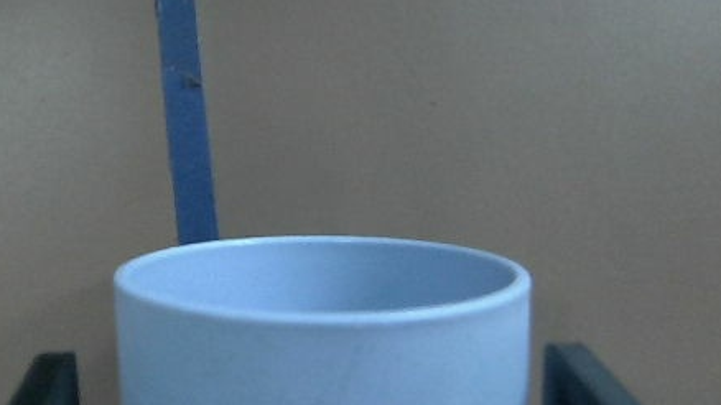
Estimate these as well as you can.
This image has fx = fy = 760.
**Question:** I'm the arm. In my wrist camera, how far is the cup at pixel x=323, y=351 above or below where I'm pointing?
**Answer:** Up: 1.3 cm

